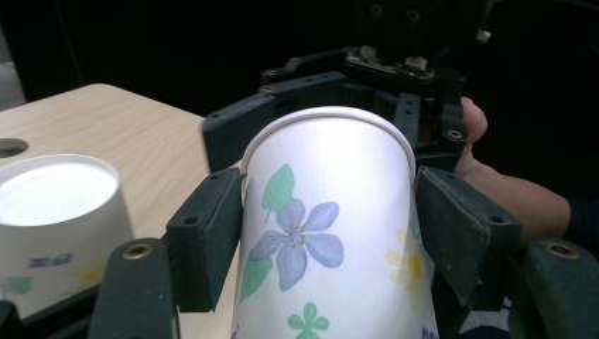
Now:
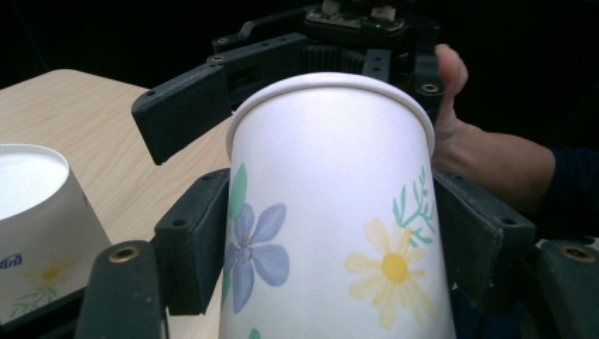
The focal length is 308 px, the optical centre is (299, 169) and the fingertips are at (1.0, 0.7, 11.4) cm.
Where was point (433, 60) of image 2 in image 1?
[458, 109]
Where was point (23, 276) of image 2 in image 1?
[69, 274]
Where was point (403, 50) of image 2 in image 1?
[430, 95]
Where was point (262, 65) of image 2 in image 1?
[305, 98]
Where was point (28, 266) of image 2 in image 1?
[75, 265]
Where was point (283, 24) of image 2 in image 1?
[324, 62]
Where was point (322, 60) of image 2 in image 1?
[358, 98]
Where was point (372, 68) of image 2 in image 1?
[404, 111]
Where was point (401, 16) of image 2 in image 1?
[432, 66]
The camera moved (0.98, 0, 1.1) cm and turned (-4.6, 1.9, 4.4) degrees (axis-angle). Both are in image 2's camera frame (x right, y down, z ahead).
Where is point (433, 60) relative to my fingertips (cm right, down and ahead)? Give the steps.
Match in image 1: (458, 109)
Lens distortion: small, but the parallax is too slight for a reliable depth
Depth ~ 12.9 cm
Right of the camera = (x - centre x) * depth / focal length = (433 - 299) * 12.9 / 308 = 5.6 cm
Down from the camera = (y - centre y) * depth / focal length = (60 - 169) * 12.9 / 308 = -4.6 cm
Offset = (right, down, depth) - fingertips = (5.6, -4.6, 12.9) - (1.0, 0.7, 11.4) = (4.6, -5.3, 1.5) cm
Between the fingers? no
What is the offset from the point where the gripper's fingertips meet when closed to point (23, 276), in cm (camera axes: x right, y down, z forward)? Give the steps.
Match in image 1: (69, 274)
Lens distortion: small
With the camera's turn undone = (69, 274) rotated by (4.6, -1.9, -4.4) degrees = (67, 267)
Disparity in x = 67 - 23 = 44 px
Pixels from centre = 67 - 299 = -232 px
Depth = (focal length * move right - pixels from centre * move ahead) / disparity = (308 * 0.98 - (-232) * 1.1) / 44 = (301.84 - (-255.2)) / 44 = 557.04 / 44 = 12.7 cm
Right of the camera = (x - centre x) * depth / focal length = (23 - 299) * 12.7 / 308 = -11.4 cm
Down from the camera = (y - centre y) * depth / focal length = (276 - 169) * 12.7 / 308 = 4.4 cm
Offset = (right, down, depth) - fingertips = (-11.4, 4.4, 12.7) - (1.0, 0.7, 11.4) = (-12.4, 3.7, 1.3) cm
Between the fingers? no
